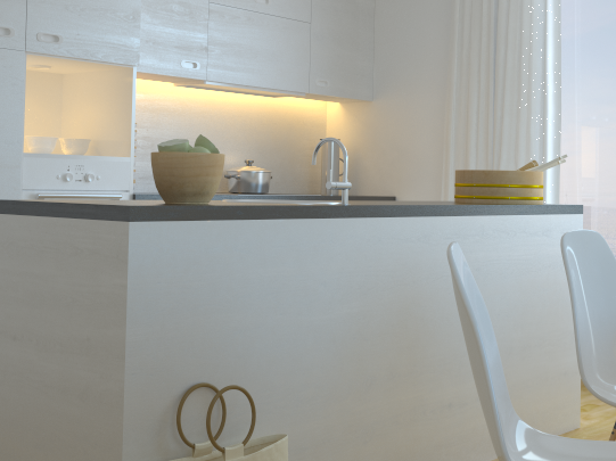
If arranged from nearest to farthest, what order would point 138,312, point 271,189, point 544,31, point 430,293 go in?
point 138,312 → point 430,293 → point 544,31 → point 271,189

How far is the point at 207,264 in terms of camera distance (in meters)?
2.70

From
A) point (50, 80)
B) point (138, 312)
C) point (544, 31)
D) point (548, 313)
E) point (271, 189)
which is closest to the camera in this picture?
point (138, 312)

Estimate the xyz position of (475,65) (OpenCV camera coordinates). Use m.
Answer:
(0.97, -0.95, 5.74)

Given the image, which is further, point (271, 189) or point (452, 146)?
point (271, 189)

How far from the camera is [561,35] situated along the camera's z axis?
554cm

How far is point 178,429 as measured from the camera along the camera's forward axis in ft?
8.65

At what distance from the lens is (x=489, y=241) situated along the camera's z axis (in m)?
3.73

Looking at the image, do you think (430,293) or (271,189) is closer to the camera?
(430,293)

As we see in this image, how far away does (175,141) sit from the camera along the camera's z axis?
2.81 m

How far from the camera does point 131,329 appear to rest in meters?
2.53

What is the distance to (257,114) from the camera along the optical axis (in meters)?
6.15

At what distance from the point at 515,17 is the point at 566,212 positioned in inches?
70.2

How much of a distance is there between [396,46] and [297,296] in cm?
356

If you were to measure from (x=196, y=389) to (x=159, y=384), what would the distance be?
0.41 ft

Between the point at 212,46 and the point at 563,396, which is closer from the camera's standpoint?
the point at 563,396

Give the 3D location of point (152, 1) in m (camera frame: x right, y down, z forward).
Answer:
(-0.78, -1.15, 5.02)

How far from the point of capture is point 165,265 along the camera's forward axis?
2.60 meters

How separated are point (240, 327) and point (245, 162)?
10.3 ft

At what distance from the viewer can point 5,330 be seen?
2.88 m

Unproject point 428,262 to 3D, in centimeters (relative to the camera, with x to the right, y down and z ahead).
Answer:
(41, 11, 345)

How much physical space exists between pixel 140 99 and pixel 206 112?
48 cm

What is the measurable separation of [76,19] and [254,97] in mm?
1793
